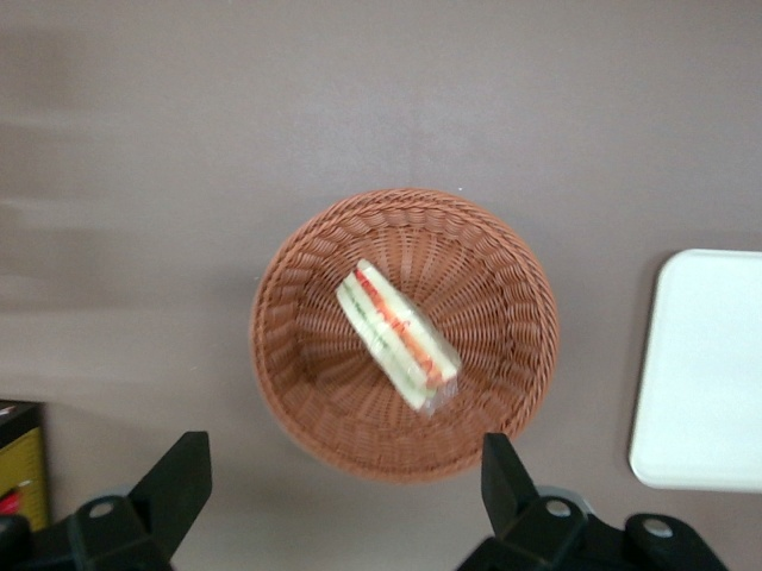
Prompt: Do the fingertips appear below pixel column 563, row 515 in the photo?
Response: No

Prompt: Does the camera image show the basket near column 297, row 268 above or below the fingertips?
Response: Above

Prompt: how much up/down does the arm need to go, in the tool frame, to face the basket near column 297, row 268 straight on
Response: Up by 3 centimeters

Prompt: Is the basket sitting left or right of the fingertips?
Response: Left

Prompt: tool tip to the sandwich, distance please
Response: 23 centimeters

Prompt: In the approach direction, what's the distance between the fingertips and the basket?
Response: 29 centimeters

